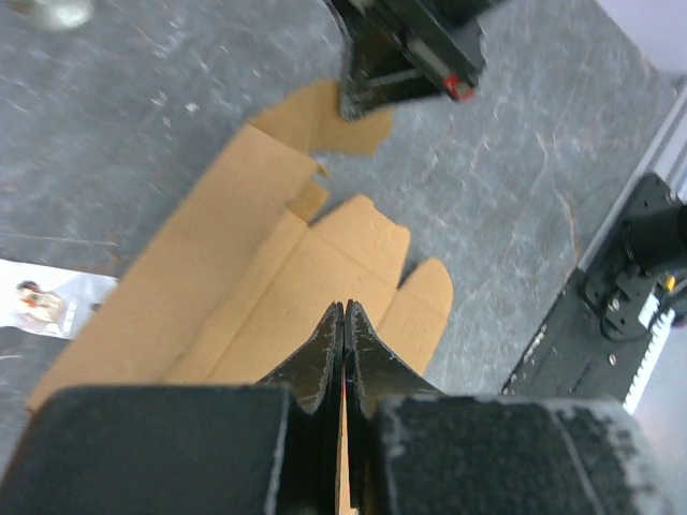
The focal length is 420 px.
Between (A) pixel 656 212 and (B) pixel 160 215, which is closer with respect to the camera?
(B) pixel 160 215

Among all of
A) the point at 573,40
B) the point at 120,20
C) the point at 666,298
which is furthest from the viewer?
the point at 573,40

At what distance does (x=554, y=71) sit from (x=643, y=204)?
182 millimetres

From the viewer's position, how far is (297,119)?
0.870 ft

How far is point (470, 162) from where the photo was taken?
411 millimetres

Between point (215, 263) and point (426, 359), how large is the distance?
0.672ft

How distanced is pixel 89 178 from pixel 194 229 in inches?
5.44

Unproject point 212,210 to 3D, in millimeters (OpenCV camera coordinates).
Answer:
(-72, -25, 219)

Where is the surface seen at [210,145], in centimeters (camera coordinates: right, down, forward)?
(-11.0, -8.9, 33.0)

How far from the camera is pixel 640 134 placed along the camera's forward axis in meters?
0.51

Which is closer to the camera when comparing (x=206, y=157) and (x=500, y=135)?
(x=206, y=157)

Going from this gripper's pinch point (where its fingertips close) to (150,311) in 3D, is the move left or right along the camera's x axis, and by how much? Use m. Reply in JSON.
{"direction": "left", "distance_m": 0.095}

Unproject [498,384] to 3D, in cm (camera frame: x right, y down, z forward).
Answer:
(13.0, 11.1, 36.7)

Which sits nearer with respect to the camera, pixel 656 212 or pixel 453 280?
pixel 453 280

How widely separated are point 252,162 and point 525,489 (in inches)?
8.78

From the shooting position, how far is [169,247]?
0.21m

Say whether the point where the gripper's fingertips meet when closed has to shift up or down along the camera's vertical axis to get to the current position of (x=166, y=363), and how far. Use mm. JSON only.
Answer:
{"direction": "down", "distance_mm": 31}

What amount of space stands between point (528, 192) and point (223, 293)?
33.8cm

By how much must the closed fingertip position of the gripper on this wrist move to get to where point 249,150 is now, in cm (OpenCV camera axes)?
(-5.4, -7.9, 8.4)

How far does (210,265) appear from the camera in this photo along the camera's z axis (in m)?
0.21

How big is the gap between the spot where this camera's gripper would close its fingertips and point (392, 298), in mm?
204

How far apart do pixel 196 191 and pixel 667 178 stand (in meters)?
0.55

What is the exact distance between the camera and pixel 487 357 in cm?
37.1

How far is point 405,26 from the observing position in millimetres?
185

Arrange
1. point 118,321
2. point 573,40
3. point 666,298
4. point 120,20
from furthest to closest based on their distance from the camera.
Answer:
point 573,40, point 666,298, point 120,20, point 118,321

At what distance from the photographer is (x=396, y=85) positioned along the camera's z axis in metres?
0.24

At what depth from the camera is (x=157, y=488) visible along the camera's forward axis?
0.03m
